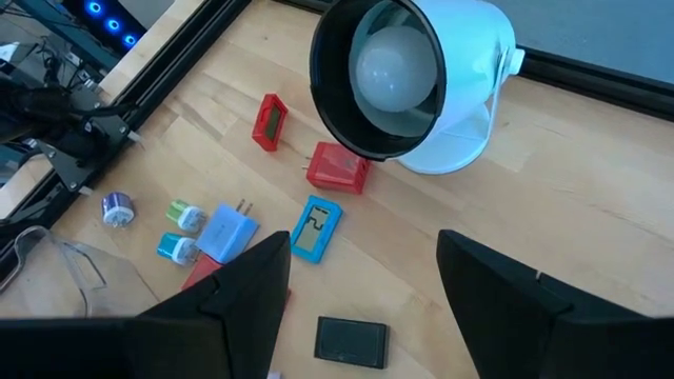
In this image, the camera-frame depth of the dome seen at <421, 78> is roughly 9 inches.
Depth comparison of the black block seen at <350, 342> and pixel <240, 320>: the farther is the black block seen at <350, 342>.
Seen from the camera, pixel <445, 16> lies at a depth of 8 inches.
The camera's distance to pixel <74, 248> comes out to 19 inches.
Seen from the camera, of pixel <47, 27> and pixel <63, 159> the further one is pixel <47, 27>.
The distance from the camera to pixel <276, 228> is 15 inches.
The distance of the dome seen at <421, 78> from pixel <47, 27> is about 95 inches.
